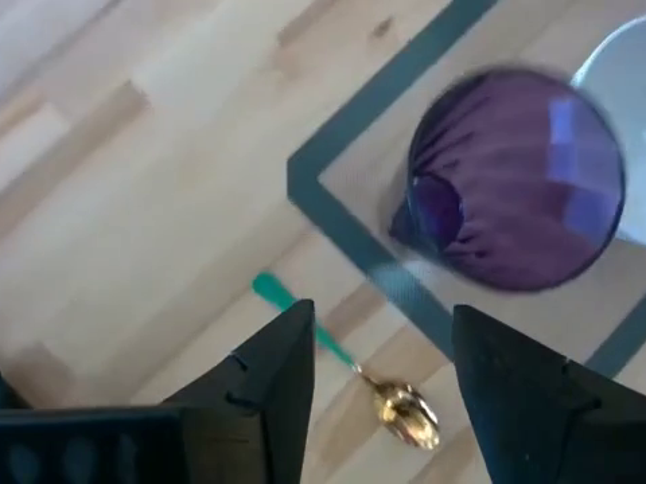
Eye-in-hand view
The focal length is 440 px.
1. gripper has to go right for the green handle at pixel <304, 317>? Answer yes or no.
no
